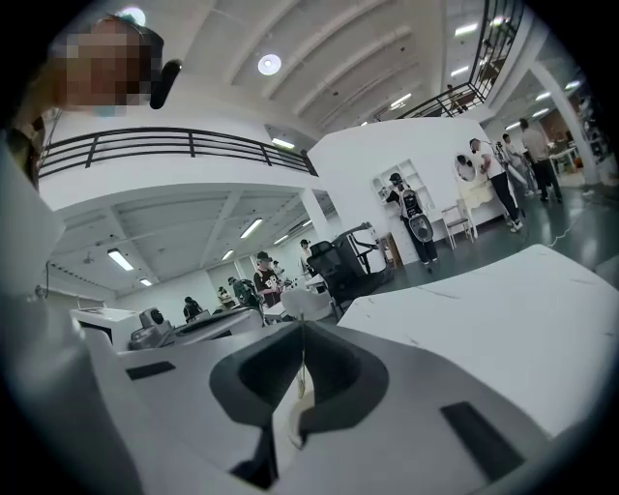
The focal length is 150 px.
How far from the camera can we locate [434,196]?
208.0 cm

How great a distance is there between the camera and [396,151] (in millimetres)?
2292

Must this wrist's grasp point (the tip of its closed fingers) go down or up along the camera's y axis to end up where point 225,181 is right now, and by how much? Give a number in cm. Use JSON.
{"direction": "up", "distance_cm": 97.3}

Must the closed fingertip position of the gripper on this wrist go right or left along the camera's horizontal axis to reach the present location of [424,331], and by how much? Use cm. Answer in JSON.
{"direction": "right", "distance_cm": 26.4}

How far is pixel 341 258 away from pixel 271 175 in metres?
1.81

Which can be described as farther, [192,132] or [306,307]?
[192,132]

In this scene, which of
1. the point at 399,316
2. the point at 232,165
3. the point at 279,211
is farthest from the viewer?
the point at 279,211

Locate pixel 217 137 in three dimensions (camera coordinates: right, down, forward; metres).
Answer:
(-1.594, -2.010, 1.974)

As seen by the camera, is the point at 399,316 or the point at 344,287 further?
the point at 344,287

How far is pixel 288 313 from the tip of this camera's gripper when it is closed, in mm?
1338

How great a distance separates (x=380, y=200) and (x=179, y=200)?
3.58 meters

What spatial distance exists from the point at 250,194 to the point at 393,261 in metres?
3.00

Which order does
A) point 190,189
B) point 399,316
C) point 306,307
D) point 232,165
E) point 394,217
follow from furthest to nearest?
point 394,217 → point 232,165 → point 190,189 → point 306,307 → point 399,316

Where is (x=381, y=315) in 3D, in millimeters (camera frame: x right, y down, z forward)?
(223, 195, 383)

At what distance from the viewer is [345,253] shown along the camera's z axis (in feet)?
7.38

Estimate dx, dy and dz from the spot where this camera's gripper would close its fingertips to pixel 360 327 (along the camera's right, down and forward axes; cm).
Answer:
(16.3, 17.1, 27.2)

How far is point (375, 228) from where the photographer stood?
290.9cm

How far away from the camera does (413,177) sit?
7.314 ft

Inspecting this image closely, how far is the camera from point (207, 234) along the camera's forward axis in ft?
10.46

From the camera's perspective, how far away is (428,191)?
83.78 inches

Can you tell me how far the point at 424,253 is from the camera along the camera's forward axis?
1964 mm

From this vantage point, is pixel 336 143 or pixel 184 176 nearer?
pixel 184 176

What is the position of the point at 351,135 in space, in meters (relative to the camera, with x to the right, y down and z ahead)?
(1.023, -2.588, 2.720)

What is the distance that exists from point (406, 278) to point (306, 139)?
517.6 centimetres

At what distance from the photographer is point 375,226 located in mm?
2901

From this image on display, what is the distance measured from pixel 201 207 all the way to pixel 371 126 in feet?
12.41

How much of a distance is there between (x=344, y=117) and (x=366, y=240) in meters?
6.02
